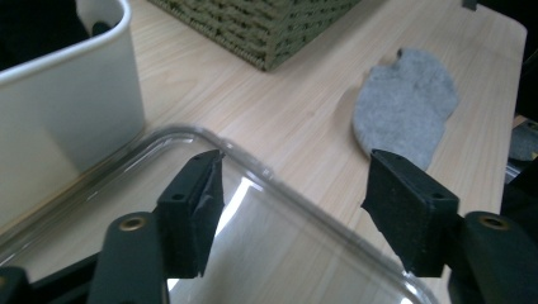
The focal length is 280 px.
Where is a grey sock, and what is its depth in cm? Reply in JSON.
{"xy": [406, 104], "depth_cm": 22.8}
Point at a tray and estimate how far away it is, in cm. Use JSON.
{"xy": [288, 257], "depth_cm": 14.9}
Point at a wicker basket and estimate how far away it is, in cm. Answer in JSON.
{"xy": [264, 28], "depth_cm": 20.6}
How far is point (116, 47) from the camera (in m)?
0.118
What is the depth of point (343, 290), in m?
0.144
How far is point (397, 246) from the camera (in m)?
0.082
